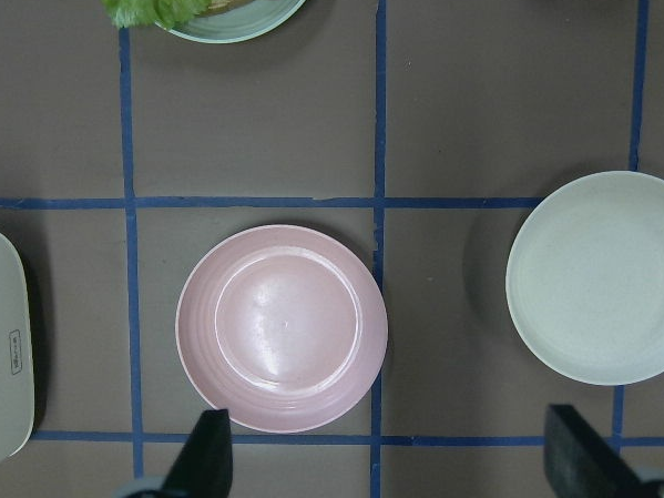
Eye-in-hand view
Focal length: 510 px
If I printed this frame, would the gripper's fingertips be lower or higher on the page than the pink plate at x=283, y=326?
lower
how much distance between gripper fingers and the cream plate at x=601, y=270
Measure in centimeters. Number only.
41.3
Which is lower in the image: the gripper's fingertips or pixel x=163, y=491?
pixel x=163, y=491
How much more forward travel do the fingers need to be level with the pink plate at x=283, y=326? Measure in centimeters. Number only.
34.9
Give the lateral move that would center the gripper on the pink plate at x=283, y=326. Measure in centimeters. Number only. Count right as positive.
-7.7
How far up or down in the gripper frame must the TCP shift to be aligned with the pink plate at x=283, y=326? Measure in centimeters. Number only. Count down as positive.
7.6
